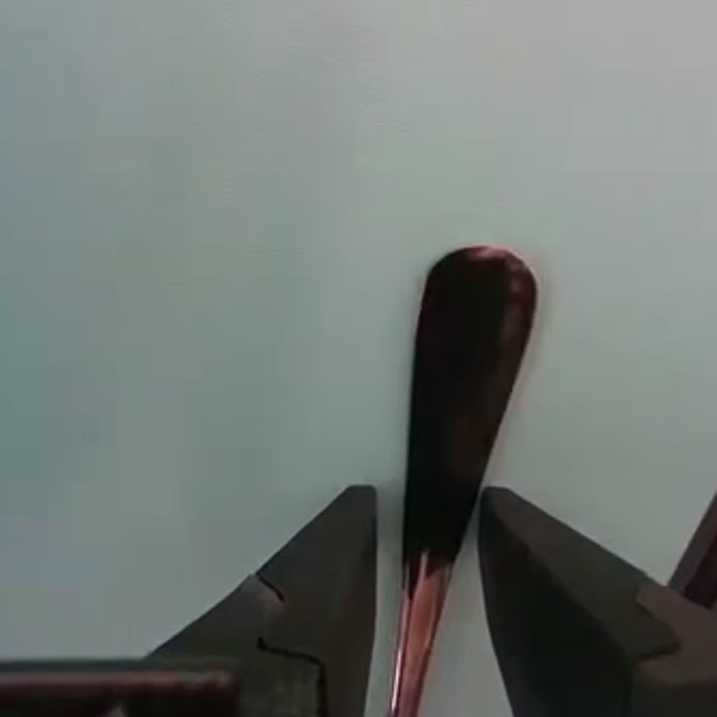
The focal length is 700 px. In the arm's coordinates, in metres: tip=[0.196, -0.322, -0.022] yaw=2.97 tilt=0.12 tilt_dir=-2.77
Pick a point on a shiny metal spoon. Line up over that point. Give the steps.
Shiny metal spoon: at (470, 272)
Going straight down, the gripper lands at: (428, 515)
Offset right in the picture ≈ 0.002 m
Offset up in the picture ≈ 0.039 m
Picture right, in the arm's axes = (cos(yaw), sin(yaw)) = (cos(2.97), sin(2.97)) = (-0.985, 0.171)
Picture up, in the arm's axes = (-sin(yaw), cos(yaw)) = (-0.171, -0.985)
Move = offset right × picture right + offset up × picture up = 0.002 × (-0.985, 0.171) + 0.039 × (-0.171, -0.985) = (-0.009, -0.038) m
Goal = tip + move = (0.196, -0.322) + (-0.009, -0.038) = (0.187, -0.360) m
Distance to move = √((-0.009)² + (-0.038)²) = 0.039 m
Already lined up (within 0.02 m)? 0.039 ≥ 0.02, so no
